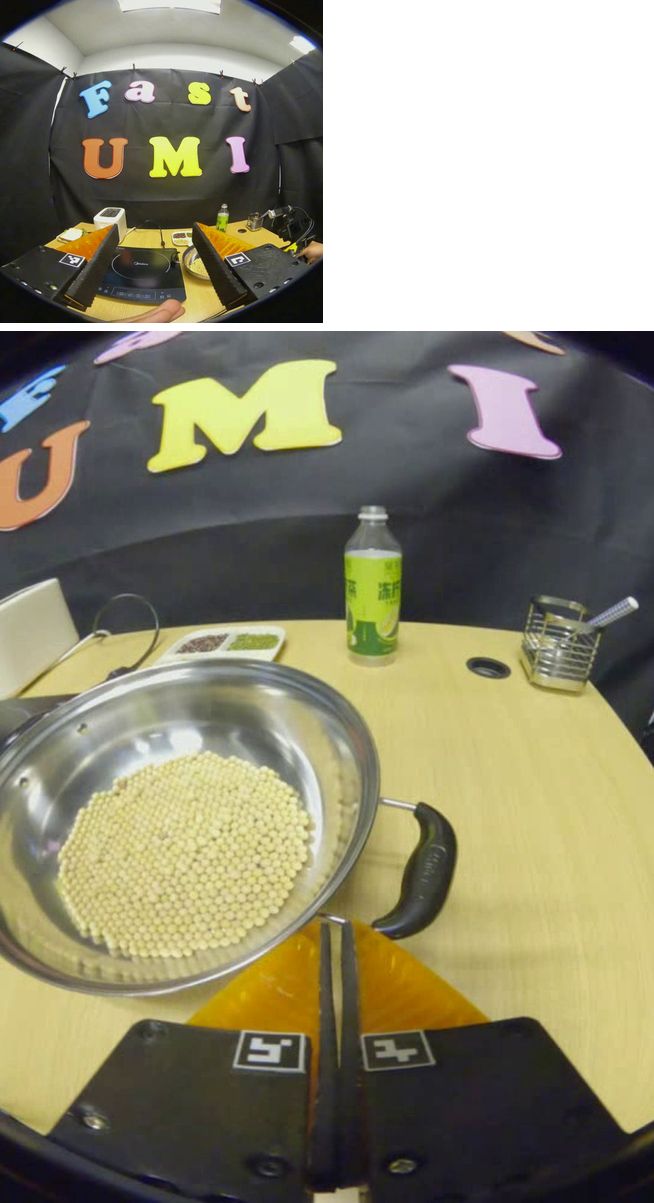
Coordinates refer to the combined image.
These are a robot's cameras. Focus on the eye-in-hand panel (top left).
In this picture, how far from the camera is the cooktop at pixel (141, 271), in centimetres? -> about 31.6 centimetres
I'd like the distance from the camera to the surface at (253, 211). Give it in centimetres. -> about 81.7 centimetres
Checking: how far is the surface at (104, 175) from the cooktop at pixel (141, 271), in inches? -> about 27.0 inches
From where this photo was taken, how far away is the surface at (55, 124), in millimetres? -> about 830 millimetres
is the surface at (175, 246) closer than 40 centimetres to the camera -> nope
